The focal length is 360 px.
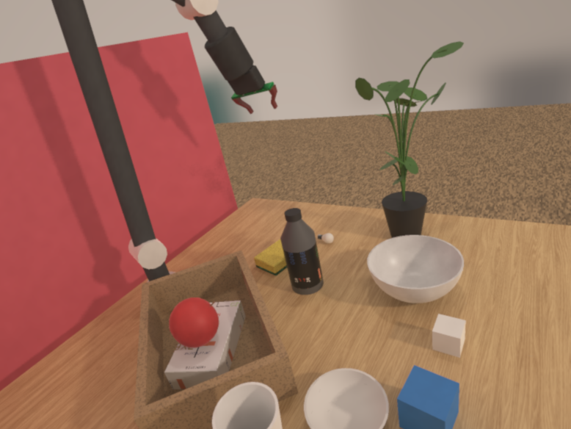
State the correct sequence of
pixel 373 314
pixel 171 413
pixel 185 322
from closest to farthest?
pixel 171 413 < pixel 185 322 < pixel 373 314

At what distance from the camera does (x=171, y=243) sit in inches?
39.90

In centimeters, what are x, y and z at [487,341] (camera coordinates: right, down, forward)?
(29.2, 18.4, 52.2)

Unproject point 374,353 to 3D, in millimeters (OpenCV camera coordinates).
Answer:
(134, 209, 543)

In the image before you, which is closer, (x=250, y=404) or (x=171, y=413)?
(x=250, y=404)

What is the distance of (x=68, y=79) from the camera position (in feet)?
2.468

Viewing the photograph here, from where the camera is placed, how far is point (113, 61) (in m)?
0.828

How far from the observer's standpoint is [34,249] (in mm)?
729

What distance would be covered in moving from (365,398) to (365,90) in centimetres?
46.6

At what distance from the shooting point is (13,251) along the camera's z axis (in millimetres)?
698

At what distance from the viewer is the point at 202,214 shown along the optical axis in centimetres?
110.1

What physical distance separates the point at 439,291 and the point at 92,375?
59.0 cm

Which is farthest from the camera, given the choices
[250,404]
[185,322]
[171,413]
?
[185,322]

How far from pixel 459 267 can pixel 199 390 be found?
44.5 centimetres

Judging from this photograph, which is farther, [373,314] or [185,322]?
[373,314]

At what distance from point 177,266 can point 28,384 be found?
13.84 inches

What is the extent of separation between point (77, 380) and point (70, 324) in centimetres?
22.8

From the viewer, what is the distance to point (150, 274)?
73.5 cm

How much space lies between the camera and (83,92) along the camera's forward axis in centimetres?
59.6

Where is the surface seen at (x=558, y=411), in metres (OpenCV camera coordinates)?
(0.318, 0.230, 0.421)

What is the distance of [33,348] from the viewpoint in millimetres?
743

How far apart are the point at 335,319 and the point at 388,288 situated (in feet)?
0.350

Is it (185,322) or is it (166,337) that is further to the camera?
(166,337)
